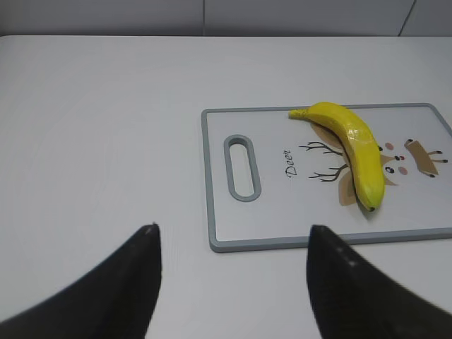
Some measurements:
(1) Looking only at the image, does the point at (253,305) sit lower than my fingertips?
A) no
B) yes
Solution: B
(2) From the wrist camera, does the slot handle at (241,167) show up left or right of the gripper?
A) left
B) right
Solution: B
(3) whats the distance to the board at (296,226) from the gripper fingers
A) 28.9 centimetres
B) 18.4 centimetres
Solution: A
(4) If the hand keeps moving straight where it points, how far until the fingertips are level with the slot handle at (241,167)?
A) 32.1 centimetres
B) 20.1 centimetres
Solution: A
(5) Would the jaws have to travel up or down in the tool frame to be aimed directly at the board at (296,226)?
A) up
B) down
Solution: B
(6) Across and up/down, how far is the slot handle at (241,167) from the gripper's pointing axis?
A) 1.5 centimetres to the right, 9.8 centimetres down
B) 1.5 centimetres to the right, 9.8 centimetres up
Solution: A
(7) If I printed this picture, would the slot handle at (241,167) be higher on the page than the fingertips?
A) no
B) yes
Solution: B
